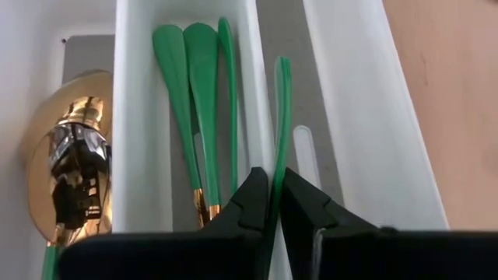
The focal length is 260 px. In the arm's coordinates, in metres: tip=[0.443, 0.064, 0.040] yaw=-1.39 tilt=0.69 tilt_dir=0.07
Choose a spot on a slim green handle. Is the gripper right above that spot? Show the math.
Slim green handle: pixel (277, 177)
Going straight down, the gripper lands at: (261, 193)
Error right in the image ≈ 0.000 m
Error up in the image ≈ 0.000 m
Image right, in the arm's axes = (cos(yaw), sin(yaw)) = (cos(-1.39), sin(-1.39)) = (0.180, -0.984)
Image up, in the arm's axes = (-sin(yaw), cos(yaw)) = (0.984, 0.180)
Move = error right × image right + error up × image up = 0.000 × (0.180, -0.984) + 0.000 × (0.984, 0.180) = (0.000, 0.000) m
New position = tip + move = (0.443, 0.064) + (0.000, 0.000) = (0.443, 0.064) m
Length of the move = √(0.000² + 0.000²) = 0.000 m
Lined up (within 0.02 m)? 0.000 < 0.02, so yes
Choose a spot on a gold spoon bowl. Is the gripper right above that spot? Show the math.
Gold spoon bowl: pixel (70, 162)
Going straight down, the gripper lands at: (261, 193)
Error right in the image ≈ -0.091 m
Error up in the image ≈ 0.009 m
Image right, in the arm's axes = (cos(yaw), sin(yaw)) = (cos(-1.39), sin(-1.39)) = (0.180, -0.984)
Image up, in the arm's axes = (-sin(yaw), cos(yaw)) = (0.984, 0.180)
Move = error right × image right + error up × image up = -0.091 × (0.180, -0.984) + 0.009 × (0.984, 0.180) = (-0.008, 0.091) m
New position = tip + move = (0.443, 0.064) + (-0.008, 0.091) = (0.435, 0.155) m
Length of the move = √((-0.008)² + 0.091²) = 0.091 m
Lined up (within 0.02 m)? 0.091 ≥ 0.02, so no
